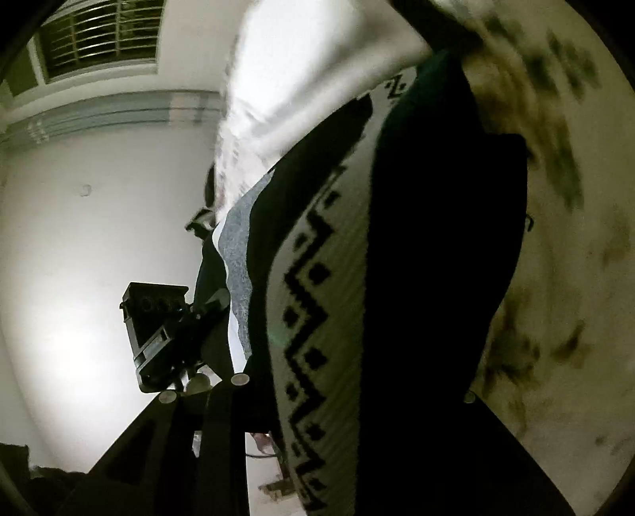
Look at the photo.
> How far is the spot at column 170, row 271 from where the picture was taken?
About 5.5 feet.
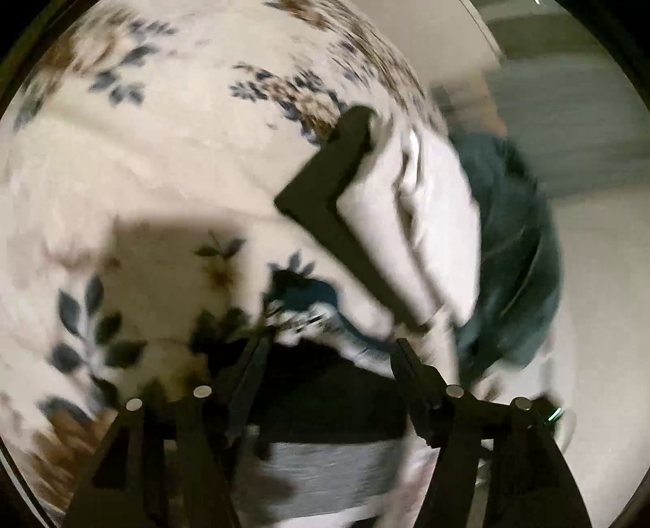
> How far is the floral bedspread located at column 142, row 171 from where the picture was taken?
About 0.3 feet.
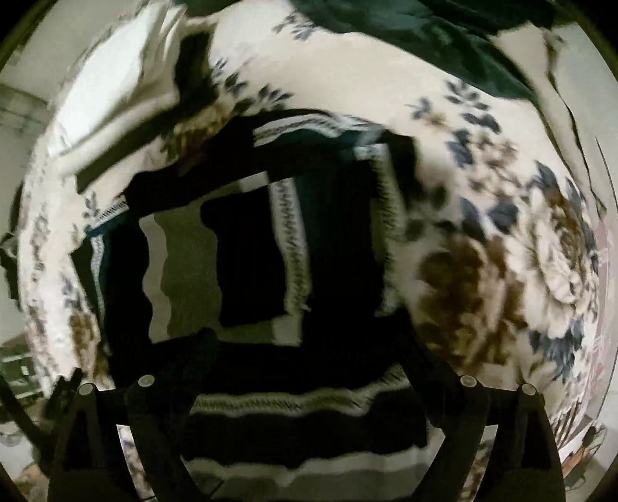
> How far is the spot at column 463, row 211 from where the picture was taken?
About 0.5 feet.
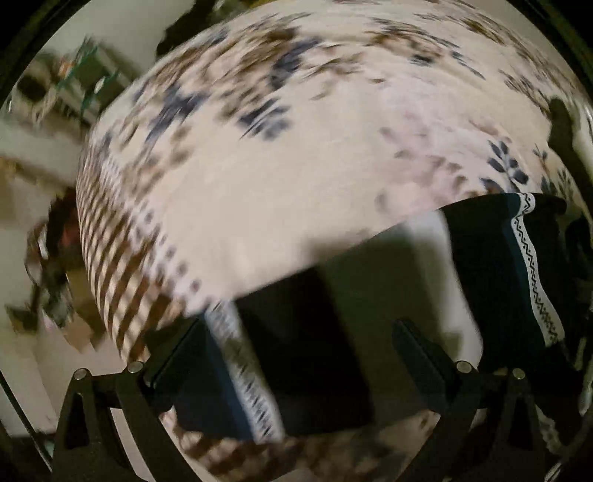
> How far is the spot at column 194, row 205 from where the picture was taken?
About 0.6 feet.
